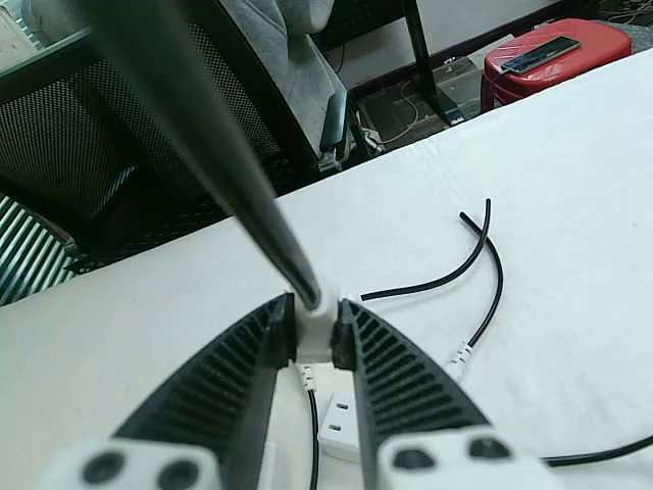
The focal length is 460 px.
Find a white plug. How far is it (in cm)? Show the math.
Location: (339, 431)
Edge pixels: (336, 393), (339, 458)
Size in pixels = sqrt((339 - 336)^2 + (458 - 393)^2) = 65 px
Physical size: about 3.4 cm
Distance = focal length * physical size / size in pixels = 460 * 3.4 / 65 = 24.1 cm
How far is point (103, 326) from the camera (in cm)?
41.3
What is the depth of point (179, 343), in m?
0.358
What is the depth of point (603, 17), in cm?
142.5
